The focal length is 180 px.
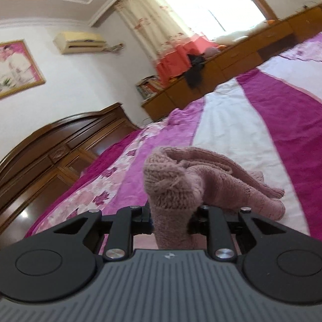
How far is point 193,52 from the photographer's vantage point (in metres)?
2.12

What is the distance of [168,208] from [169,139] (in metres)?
0.90

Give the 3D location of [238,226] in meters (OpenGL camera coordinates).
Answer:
(0.038, -0.033, -0.082)

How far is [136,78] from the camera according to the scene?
105.79 inches

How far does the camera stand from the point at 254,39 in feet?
5.34

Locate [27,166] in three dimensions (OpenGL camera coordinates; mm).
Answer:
(-901, -46, -1015)

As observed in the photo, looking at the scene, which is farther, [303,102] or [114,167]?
[114,167]

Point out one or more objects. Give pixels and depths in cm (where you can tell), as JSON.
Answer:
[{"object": "pink knitted garment", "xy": [168, 187]}, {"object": "dark wooden headboard", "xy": [35, 158], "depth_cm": 108.2}]

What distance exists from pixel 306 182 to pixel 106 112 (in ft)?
6.19

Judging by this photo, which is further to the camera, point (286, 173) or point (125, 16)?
point (125, 16)

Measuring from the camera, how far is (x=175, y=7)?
1.96 m

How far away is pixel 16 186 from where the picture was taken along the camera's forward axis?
0.90m

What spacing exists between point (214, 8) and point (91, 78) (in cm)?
201.3

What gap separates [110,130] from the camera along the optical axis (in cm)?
173.3

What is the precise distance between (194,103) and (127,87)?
149.7 cm

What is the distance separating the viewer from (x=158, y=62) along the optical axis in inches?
92.19

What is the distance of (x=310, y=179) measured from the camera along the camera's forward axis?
228 millimetres

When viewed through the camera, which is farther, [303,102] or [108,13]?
[108,13]
